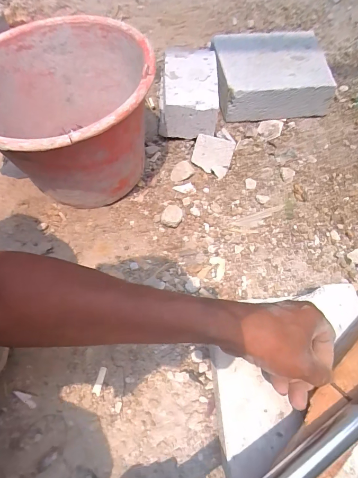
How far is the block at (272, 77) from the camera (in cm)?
68.8
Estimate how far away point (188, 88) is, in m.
0.604
